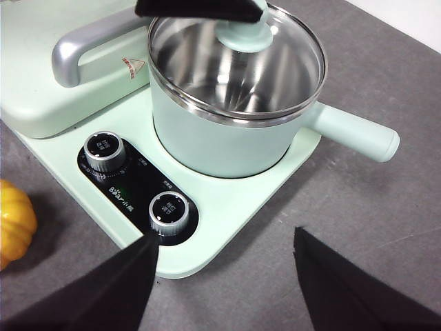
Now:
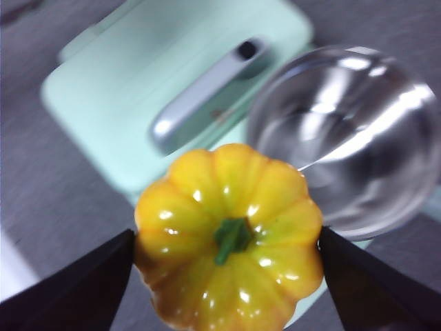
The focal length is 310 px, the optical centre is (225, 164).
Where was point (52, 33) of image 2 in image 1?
out of view
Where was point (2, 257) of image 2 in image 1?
out of view
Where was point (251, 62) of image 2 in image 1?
hidden
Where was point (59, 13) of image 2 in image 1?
out of view
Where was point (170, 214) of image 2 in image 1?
out of view
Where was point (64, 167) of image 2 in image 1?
out of view
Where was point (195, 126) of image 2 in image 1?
[104, 66]
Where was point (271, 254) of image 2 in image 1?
out of view
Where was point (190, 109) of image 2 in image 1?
[98, 36]
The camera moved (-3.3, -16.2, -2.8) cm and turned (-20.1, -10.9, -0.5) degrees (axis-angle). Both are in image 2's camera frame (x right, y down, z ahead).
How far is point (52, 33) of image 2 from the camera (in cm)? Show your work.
Same point in image 1: out of view, so can't triangulate
Depth ≈ 43.2 cm
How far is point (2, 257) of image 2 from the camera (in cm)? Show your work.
Same point in image 1: out of view, so can't triangulate
Depth ≈ 36.9 cm
